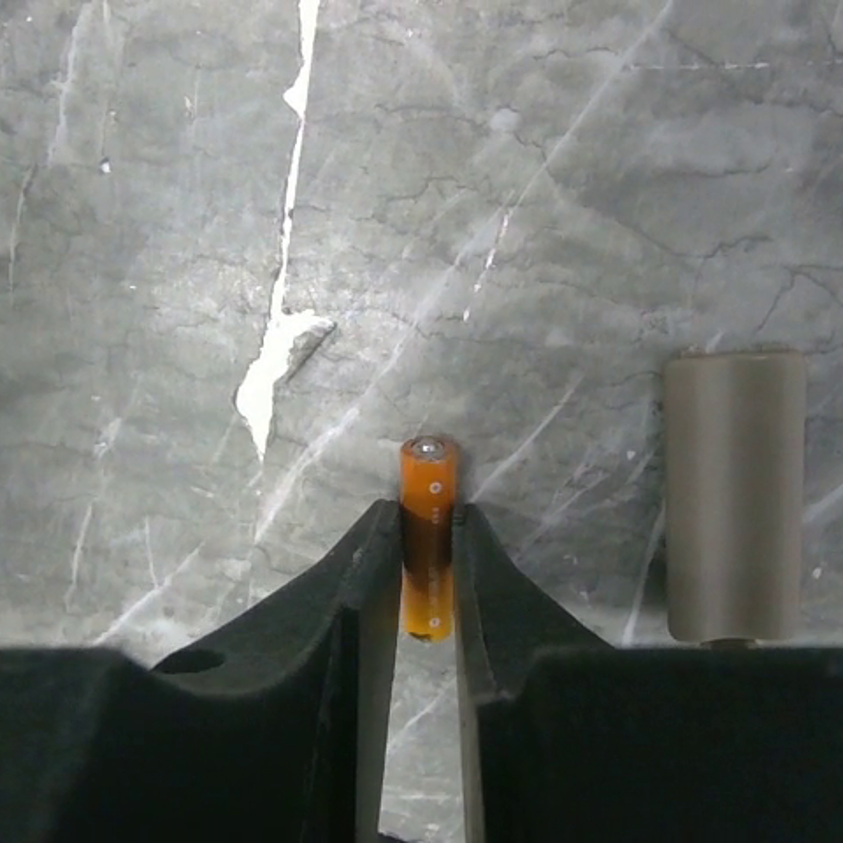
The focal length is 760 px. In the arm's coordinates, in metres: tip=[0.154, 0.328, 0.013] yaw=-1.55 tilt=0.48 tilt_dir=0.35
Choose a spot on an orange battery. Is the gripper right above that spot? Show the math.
Orange battery: pixel (431, 452)
Spot straight below the gripper: (427, 503)
Error right in the image ≈ 0.001 m
Error up in the image ≈ 0.013 m
Image right, in the arm's axes = (cos(yaw), sin(yaw)) = (cos(-1.55), sin(-1.55)) = (0.021, -1.000)
Image up, in the arm's axes = (-sin(yaw), cos(yaw)) = (1.000, 0.021)
Move = error right × image right + error up × image up = 0.001 × (0.021, -1.000) + 0.013 × (1.000, 0.021) = (0.013, -0.001) m
New position = tip + move = (0.154, 0.328) + (0.013, -0.001) = (0.167, 0.327) m
Distance to move = √(0.013² + (-0.001)²) = 0.013 m
Lined up (within 0.02 m)? 0.013 < 0.02, so yes
